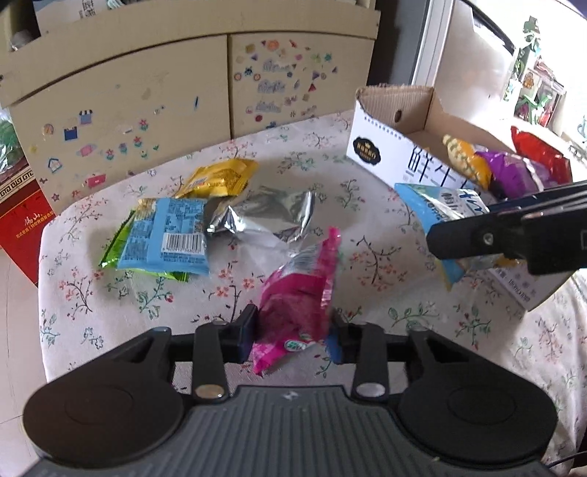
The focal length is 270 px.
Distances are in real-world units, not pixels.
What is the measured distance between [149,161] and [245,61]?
0.172m

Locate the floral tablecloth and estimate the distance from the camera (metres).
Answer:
[110, 301], 0.173 metres

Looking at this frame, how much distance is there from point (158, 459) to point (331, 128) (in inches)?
16.49

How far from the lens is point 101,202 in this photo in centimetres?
25.4

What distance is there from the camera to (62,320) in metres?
0.157

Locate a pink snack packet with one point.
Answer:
[297,297]

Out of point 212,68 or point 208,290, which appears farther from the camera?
point 212,68

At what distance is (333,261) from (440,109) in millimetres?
373

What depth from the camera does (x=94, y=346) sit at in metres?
0.149

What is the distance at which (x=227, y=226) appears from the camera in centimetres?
20.7

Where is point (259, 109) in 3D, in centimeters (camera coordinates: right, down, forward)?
(-4.2, -18.7, 34.0)

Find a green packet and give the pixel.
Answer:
[114, 250]

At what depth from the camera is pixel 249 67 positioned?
11.30 inches

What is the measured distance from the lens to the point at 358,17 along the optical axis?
0.301 meters

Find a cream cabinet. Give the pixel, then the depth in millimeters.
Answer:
(147,95), 238 millimeters

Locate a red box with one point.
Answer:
(22,220)

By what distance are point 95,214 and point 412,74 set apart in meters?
0.555

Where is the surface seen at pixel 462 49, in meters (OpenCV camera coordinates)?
(0.320, -0.364, 0.330)

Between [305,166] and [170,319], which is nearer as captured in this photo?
[170,319]

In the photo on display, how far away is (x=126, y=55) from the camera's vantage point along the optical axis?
0.627ft

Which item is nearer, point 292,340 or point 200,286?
point 292,340

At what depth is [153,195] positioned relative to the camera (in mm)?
264
